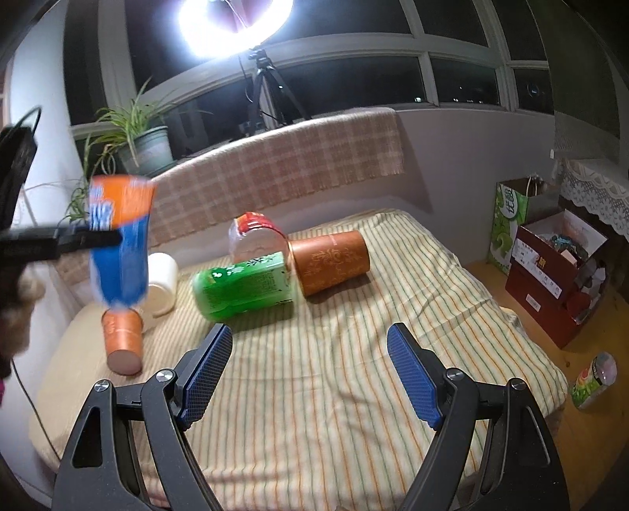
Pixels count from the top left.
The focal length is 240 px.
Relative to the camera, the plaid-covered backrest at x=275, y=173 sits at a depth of 40.3 centimetres.
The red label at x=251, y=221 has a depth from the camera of 32.9 centimetres.
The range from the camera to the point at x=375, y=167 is 41.5 centimetres.
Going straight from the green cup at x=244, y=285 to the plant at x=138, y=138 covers 46.1 centimetres.
